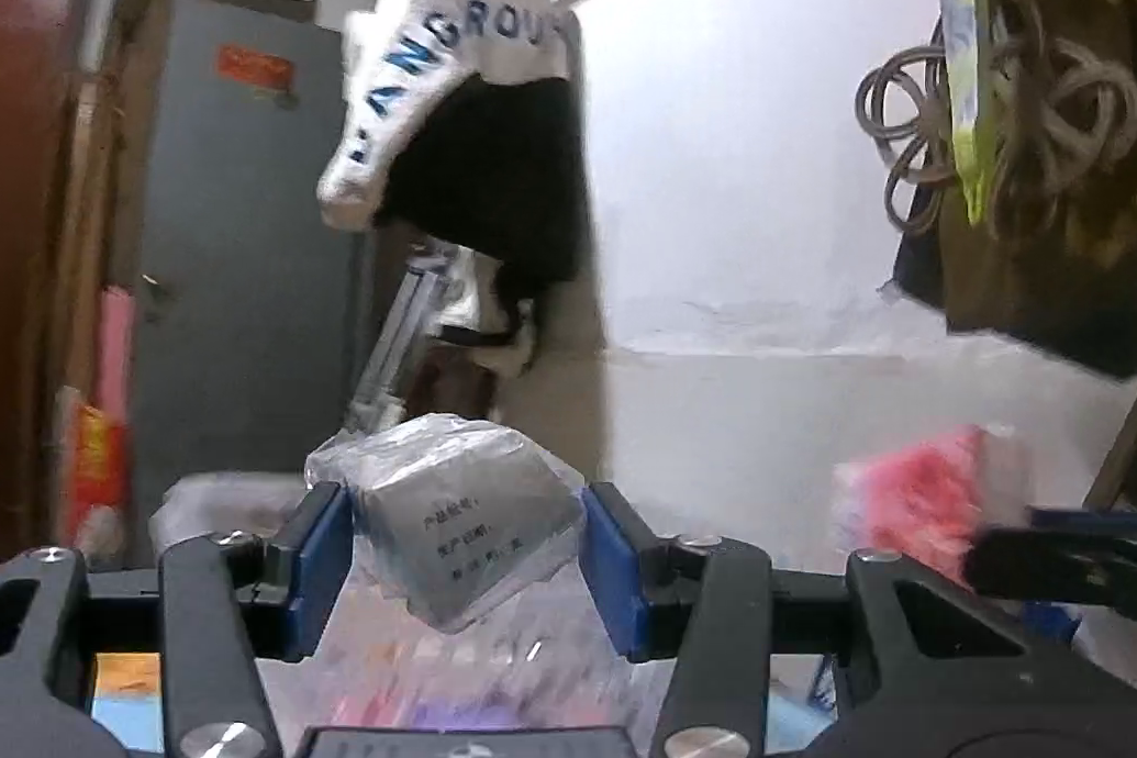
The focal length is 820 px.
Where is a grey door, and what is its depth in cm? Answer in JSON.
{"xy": [244, 285], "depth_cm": 274.4}
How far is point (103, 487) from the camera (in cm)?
240.2
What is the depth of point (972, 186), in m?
0.500
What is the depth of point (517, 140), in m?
1.470
